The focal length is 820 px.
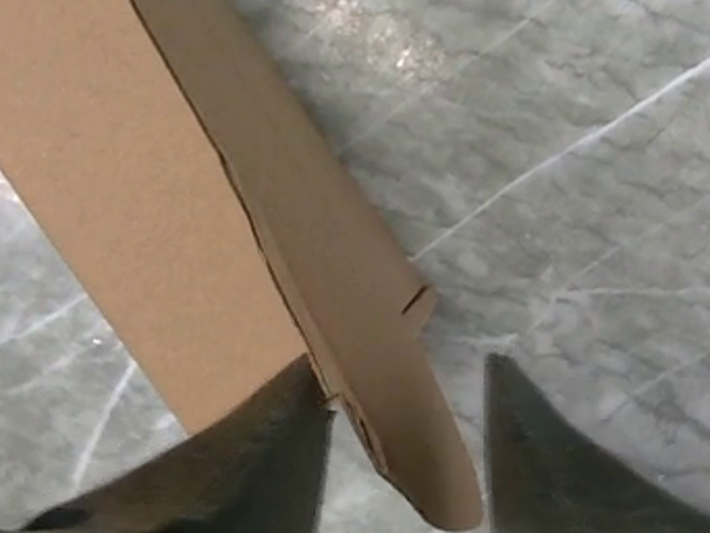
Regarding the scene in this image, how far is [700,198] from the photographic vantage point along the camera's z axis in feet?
0.786

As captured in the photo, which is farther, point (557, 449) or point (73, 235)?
point (73, 235)

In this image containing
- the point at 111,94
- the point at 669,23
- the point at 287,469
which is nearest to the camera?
the point at 287,469

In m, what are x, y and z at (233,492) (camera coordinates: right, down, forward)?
(-0.012, 0.023, 0.086)

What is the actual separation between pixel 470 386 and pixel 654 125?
0.098 meters

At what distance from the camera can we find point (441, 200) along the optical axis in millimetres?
252

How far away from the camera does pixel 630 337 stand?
0.246 m

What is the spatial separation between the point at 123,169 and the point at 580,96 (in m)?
0.140

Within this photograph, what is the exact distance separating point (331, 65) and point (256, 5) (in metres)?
0.030

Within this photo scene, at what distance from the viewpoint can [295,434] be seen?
0.386ft

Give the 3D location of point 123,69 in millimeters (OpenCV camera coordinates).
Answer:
(-46, -39, 169)

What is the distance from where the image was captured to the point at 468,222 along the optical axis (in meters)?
0.251

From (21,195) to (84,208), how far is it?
1.4 centimetres

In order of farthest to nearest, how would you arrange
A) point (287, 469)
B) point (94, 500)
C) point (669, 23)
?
point (669, 23), point (287, 469), point (94, 500)

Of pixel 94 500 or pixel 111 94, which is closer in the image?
pixel 94 500

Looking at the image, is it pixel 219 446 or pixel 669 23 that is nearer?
pixel 219 446

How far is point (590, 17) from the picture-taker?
0.241 m

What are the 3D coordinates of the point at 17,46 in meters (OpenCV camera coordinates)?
(-0.068, -0.045, 0.173)

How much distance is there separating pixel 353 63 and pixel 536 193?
0.227 feet

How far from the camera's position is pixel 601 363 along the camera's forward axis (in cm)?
24.8

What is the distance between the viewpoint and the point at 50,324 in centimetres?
27.6

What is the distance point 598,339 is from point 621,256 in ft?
0.087

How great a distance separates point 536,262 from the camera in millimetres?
249
